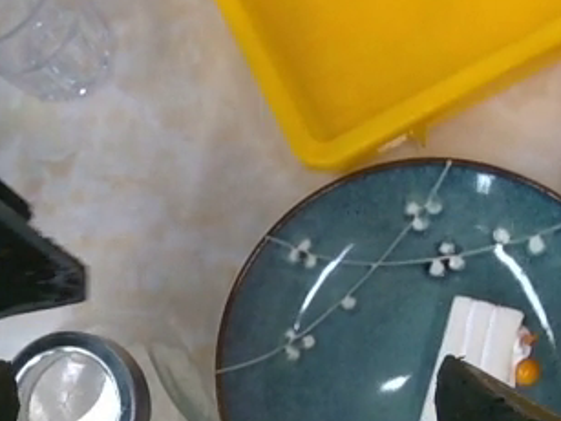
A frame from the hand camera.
[request] So how far away from us is the surface at (119, 136) in this picture?
[reply] About 449 mm
[request] Give me the depth of the surface at (194, 301).
[reply] About 409 mm
[request] Less than 660 mm from the camera: is that where the surface at (472, 233) is?
[reply] Yes
